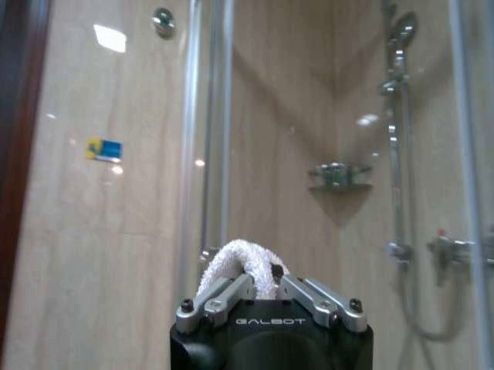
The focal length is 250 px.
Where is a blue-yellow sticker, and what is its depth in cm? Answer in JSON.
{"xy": [100, 149], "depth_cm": 98.3}
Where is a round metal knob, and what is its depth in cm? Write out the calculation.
Position in the image: (164, 21)
Edges: (153, 23), (174, 23)
Span in the image = 174 − 153 = 21 px
Physical span ≈ 9.1 cm
Distance from the camera = focal length × physical span / span in the image = 250 × 9.1 / 21 = 108.3 cm
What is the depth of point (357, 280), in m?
1.25
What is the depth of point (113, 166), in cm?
99.4
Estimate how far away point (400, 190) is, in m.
1.08
